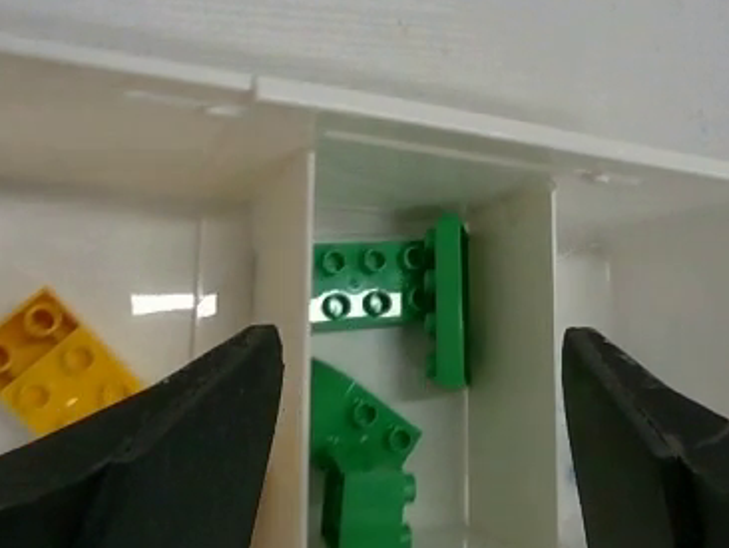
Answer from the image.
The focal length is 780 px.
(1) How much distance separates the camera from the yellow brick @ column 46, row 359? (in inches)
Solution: Close to 9.7 inches.
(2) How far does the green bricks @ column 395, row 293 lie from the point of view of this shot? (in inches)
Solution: Roughly 11.6 inches from the viewpoint.
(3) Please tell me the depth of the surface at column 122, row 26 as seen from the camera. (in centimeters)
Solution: 29.0 centimeters.
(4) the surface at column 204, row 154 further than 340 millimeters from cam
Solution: no
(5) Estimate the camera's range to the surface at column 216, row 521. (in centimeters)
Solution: Depth: 11.3 centimeters.
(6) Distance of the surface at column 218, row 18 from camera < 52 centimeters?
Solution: yes
